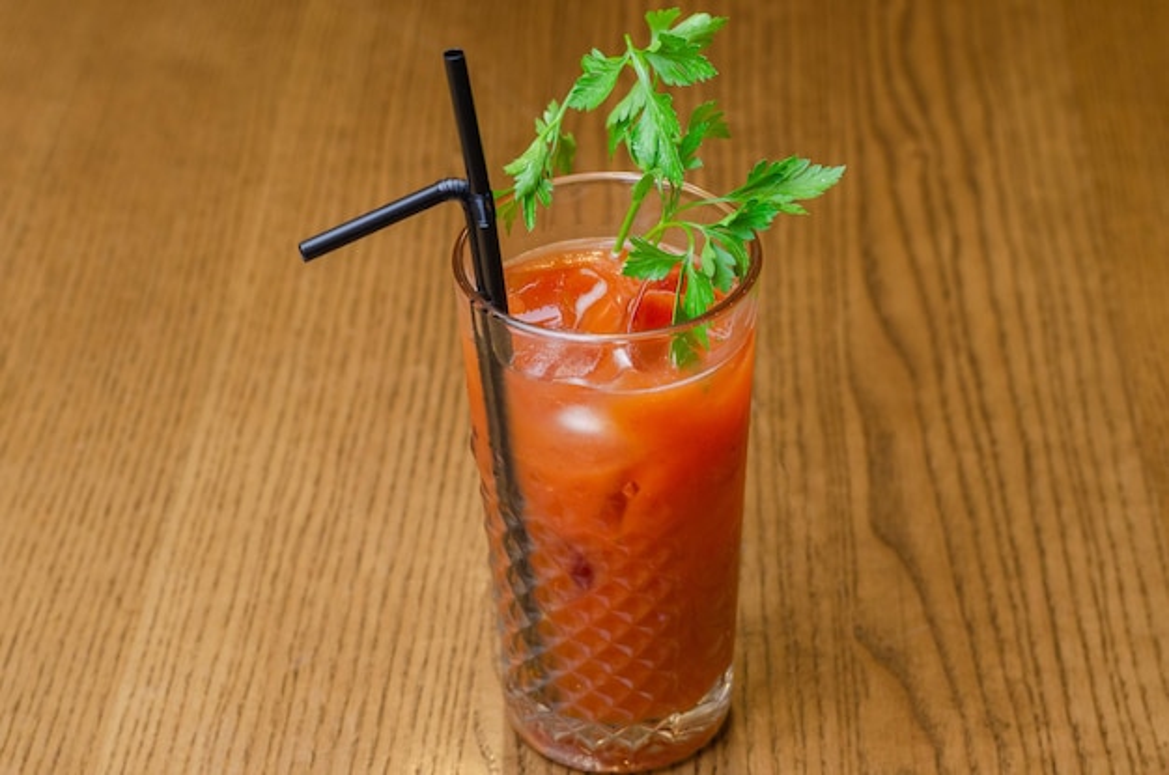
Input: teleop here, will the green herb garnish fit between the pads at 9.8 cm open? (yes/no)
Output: Yes.
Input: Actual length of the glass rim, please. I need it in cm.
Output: 7.6 cm.
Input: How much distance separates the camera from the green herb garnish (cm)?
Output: 71.2 cm.
